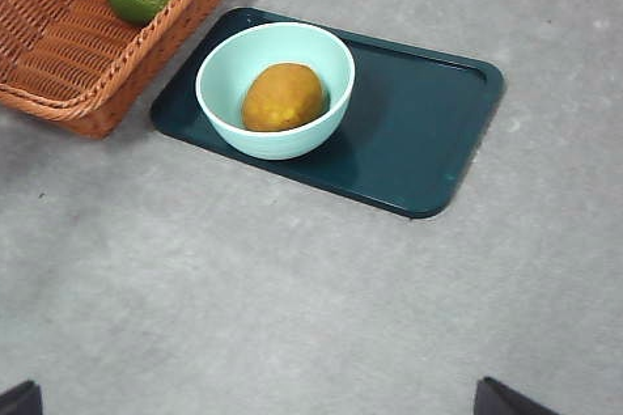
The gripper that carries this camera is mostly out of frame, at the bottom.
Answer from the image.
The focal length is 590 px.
[request] How close are the fingertips to the fruit @ (283, 100), distance-wise (cm)?
[reply] 35.2 cm
[request] How close are the fingertips to the bowl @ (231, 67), distance-wise (cm)?
[reply] 39.3 cm
